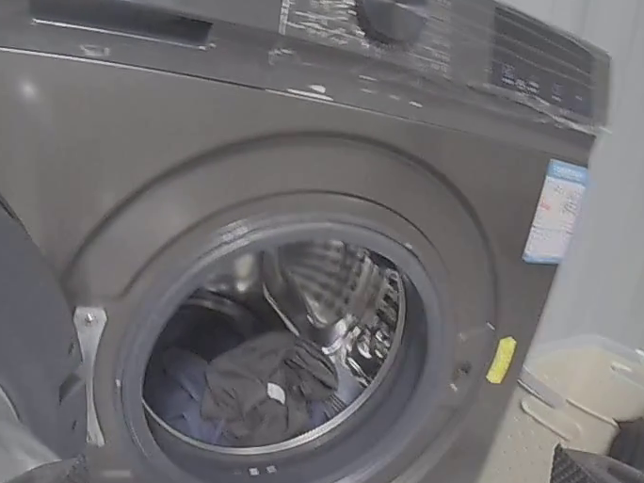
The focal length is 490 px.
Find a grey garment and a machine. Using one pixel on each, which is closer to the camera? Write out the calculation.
Grey garment: at (269, 386), depth ≈ 64.0 cm
Machine: at (269, 145), depth ≈ 37.1 cm
Compare the depths: 37.1 < 64.0
Answer: machine
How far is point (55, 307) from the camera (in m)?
0.27
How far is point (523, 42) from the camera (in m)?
0.42
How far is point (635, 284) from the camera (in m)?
1.60
